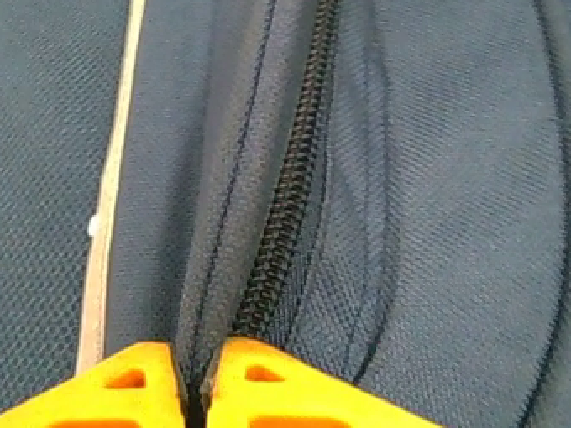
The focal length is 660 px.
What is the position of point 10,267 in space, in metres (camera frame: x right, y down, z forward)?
(-0.055, 0.011, 0.127)

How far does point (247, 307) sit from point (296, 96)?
35 mm

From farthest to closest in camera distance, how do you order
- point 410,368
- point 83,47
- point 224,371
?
point 83,47
point 410,368
point 224,371

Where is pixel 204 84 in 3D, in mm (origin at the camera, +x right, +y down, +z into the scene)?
(-16, -26, 127)

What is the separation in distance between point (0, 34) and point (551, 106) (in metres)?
0.130

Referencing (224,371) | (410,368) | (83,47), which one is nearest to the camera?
(224,371)

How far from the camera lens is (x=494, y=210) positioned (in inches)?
4.81

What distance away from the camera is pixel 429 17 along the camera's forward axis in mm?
136

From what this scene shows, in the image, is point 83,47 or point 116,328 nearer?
point 116,328

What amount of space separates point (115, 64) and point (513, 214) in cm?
9.0

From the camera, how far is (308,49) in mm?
109

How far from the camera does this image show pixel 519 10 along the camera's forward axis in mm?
137

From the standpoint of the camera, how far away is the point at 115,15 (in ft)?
0.509

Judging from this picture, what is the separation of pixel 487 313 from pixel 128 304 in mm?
60

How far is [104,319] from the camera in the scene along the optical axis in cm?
11.6

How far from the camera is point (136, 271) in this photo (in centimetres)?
11.5

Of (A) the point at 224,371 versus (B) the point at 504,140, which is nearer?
(A) the point at 224,371

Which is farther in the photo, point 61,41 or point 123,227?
point 61,41

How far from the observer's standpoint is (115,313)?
11.4 centimetres

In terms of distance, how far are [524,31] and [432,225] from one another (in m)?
0.047

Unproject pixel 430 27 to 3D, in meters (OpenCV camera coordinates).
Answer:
(0.029, -0.038, 0.135)

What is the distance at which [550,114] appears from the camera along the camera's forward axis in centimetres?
12.9
